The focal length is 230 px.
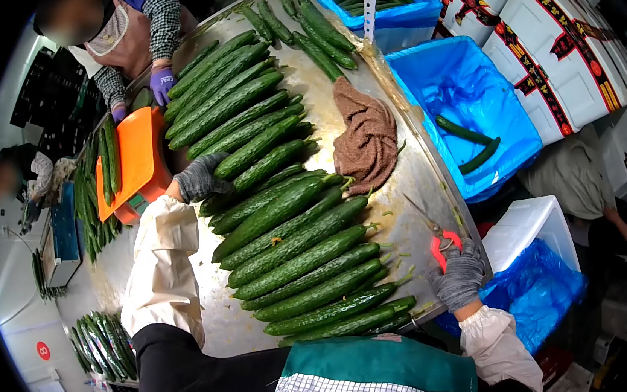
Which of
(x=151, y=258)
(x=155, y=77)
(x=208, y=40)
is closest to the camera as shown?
(x=151, y=258)

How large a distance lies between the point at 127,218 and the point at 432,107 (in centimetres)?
96.5

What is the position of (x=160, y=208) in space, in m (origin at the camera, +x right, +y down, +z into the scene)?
(-0.239, 0.016, 0.303)

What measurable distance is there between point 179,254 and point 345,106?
0.409 metres

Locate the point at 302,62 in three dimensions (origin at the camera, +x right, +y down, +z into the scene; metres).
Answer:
(-0.031, -0.327, 0.499)

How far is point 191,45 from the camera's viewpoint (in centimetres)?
59.1

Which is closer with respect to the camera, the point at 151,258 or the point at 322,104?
the point at 151,258

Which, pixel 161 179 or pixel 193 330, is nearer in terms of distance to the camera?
pixel 193 330

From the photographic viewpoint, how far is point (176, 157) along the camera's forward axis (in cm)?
52.2

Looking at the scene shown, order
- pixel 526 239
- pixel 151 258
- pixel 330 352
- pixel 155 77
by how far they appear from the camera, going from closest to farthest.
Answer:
pixel 330 352 → pixel 151 258 → pixel 526 239 → pixel 155 77

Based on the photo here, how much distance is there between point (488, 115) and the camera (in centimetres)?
55.6

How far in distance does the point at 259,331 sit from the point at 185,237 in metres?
0.274

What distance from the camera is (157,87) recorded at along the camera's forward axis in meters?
0.481

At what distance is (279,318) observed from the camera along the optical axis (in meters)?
0.382

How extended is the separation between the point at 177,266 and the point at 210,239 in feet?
0.612

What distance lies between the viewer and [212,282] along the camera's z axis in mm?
483

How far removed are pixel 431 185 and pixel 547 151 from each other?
1084 millimetres

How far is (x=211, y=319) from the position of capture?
47.3 cm

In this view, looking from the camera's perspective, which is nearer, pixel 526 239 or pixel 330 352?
pixel 330 352

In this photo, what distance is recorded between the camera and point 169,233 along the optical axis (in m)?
0.303

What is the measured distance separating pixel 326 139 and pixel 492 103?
1.843ft

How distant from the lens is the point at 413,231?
1.375 feet

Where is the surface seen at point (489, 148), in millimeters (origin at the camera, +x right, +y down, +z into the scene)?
(585, -168, 598)
